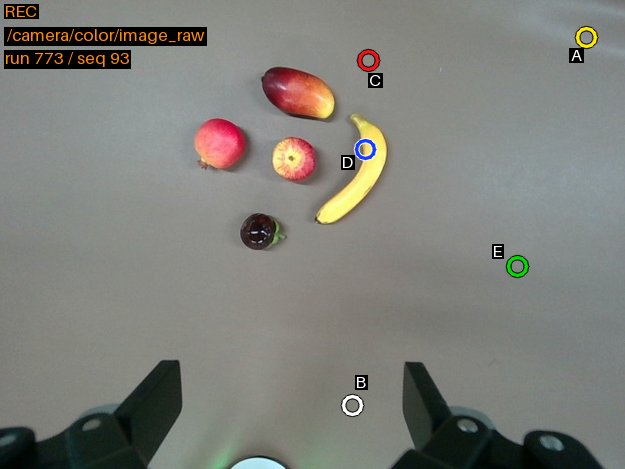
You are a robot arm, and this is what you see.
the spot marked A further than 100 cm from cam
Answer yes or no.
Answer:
no
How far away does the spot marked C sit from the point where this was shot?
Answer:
around 62.9 cm
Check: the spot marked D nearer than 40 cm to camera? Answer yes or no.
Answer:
no
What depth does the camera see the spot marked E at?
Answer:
around 66.7 cm
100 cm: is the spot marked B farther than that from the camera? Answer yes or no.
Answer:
no
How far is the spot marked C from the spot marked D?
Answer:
around 15.3 cm
